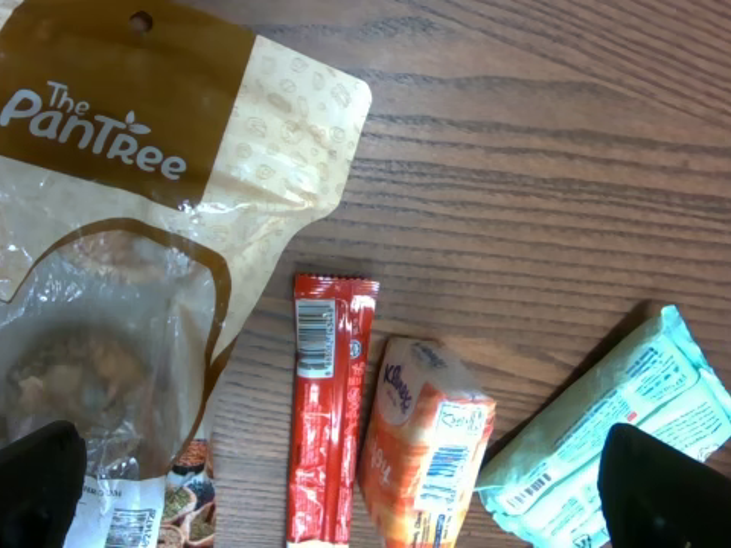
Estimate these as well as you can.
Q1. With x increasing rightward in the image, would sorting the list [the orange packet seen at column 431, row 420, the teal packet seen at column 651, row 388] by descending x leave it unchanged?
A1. no

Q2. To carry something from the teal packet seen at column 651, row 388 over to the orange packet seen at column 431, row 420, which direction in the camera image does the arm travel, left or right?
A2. left

